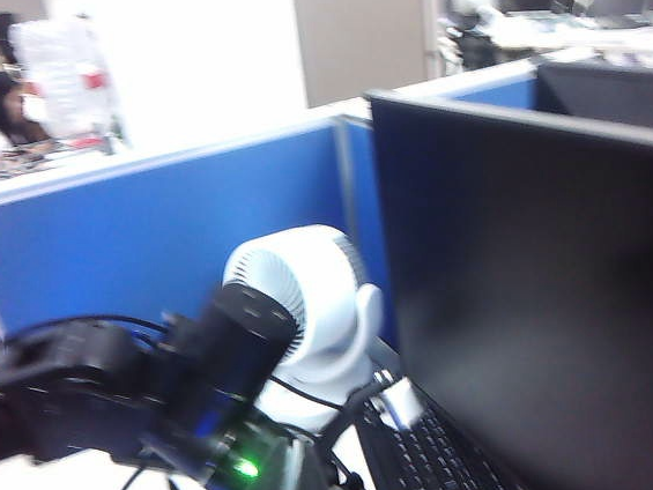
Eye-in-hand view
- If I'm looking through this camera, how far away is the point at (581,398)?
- 38.2 cm, roughly.
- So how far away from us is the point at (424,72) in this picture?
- Looks like 207.5 cm.
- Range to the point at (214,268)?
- The depth is 91.3 cm.
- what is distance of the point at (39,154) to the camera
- I'd estimate 207.0 cm.
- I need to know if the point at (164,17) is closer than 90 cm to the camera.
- No
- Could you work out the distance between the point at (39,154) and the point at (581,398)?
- The distance is about 217.6 cm.
